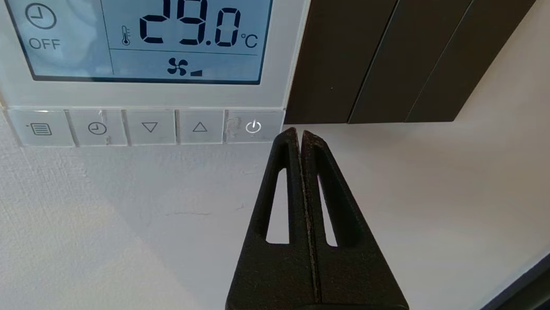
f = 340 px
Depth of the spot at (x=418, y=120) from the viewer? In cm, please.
14.9 cm
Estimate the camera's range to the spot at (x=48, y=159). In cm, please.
13.1 cm
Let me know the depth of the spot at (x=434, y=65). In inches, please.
5.1 in
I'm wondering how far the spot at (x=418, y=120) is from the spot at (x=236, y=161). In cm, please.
8.2 cm
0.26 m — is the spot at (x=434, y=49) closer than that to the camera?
yes
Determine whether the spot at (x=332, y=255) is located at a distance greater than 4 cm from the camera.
yes
